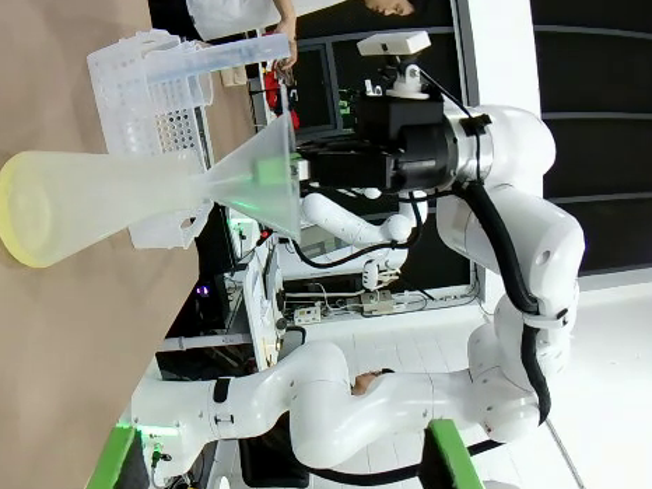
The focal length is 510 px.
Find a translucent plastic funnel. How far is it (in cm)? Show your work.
Location: (255, 181)
Edge pixels: (207, 182), (296, 177)
Size in the image = √((296 - 207)² + (182 - 177)²) = 89 px
Actual size ≈ 6.9 cm
Depth = focal length · actual size / size in the image = 510 · 6.9 / 89 = 39.5 cm
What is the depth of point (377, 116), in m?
0.41
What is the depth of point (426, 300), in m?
4.85
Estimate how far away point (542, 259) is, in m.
0.43
